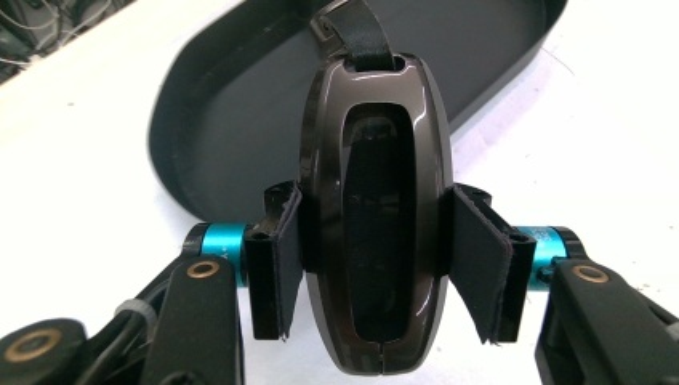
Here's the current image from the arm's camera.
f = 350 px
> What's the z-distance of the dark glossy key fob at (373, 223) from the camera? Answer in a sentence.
The dark glossy key fob at (373, 223) sits 8.2 cm from the camera.
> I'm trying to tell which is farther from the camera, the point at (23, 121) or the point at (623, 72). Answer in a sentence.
Between the point at (23, 121) and the point at (623, 72), the one lying at greater depth is the point at (23, 121).
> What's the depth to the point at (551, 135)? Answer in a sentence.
The distance between the lens and the point at (551, 135) is 21.5 cm.
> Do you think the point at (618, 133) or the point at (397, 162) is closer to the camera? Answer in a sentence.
Looking at the point at (618, 133) and the point at (397, 162), what sits nearer the lens is the point at (397, 162).
